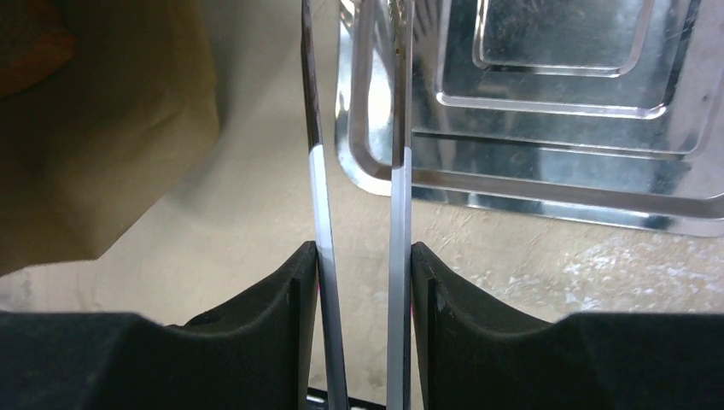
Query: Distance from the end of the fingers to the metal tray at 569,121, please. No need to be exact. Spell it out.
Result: sixteen centimetres
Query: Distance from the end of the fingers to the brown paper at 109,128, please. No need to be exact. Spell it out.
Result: twenty-seven centimetres
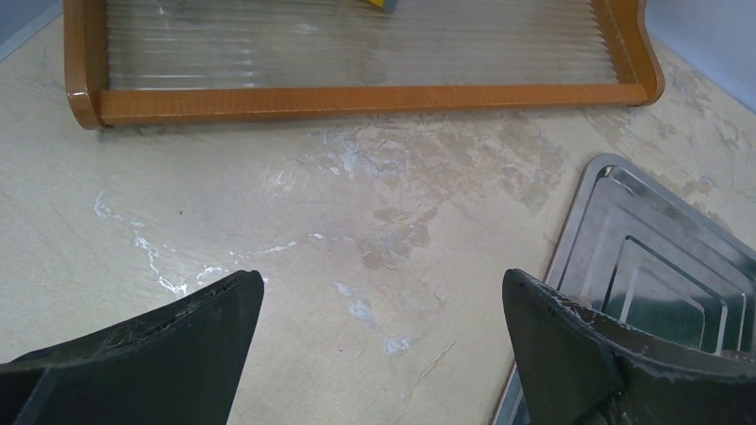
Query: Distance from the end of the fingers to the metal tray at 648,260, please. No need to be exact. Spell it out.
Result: thirty-three centimetres
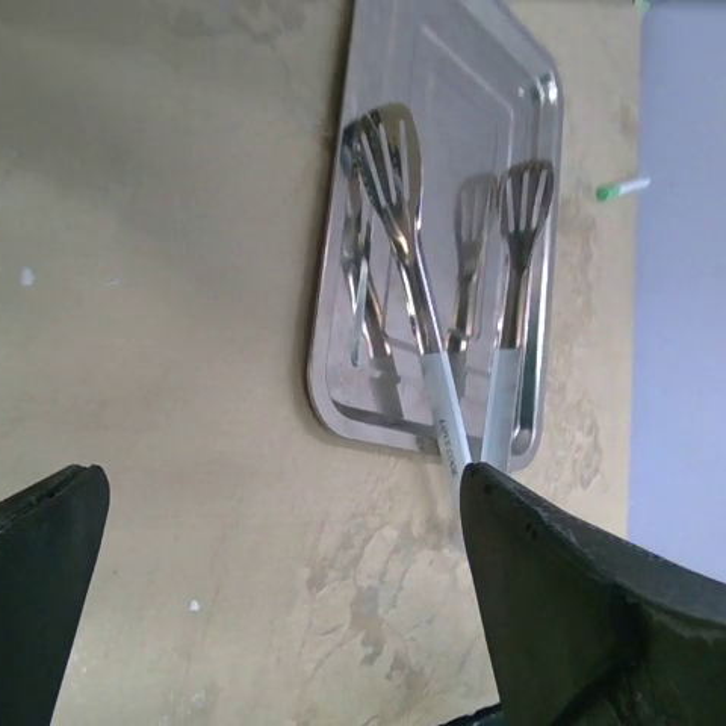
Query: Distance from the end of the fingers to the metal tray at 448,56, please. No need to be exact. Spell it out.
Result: forty-one centimetres
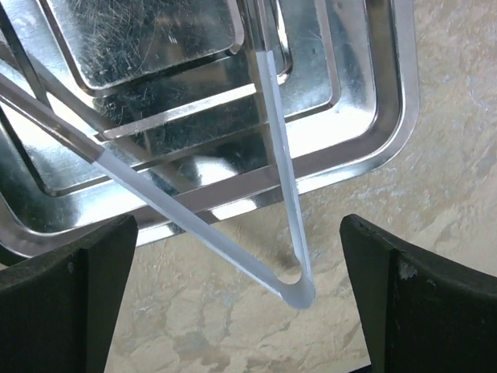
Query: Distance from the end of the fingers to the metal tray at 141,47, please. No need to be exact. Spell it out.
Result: ten centimetres
